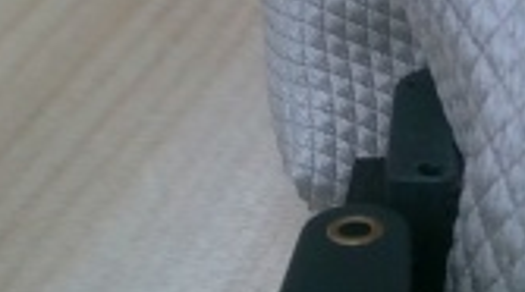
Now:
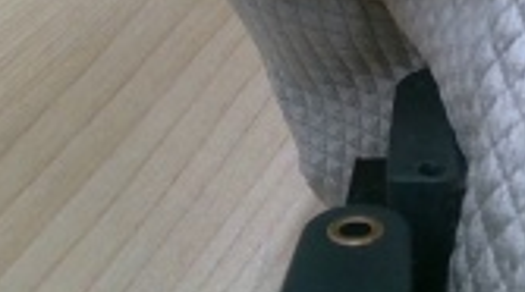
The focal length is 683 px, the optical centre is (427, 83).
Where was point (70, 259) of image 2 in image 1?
out of view
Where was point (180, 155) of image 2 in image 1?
out of view
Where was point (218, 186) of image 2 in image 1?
out of view
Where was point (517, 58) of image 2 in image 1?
moved
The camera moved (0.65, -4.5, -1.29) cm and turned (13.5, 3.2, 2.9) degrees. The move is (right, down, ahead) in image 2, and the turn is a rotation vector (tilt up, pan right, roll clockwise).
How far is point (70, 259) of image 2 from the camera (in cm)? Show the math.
Same point in image 1: out of view, so can't triangulate
Depth ~ 15.1 cm
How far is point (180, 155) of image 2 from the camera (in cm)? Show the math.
Same point in image 1: out of view, so can't triangulate
Depth ~ 16.6 cm
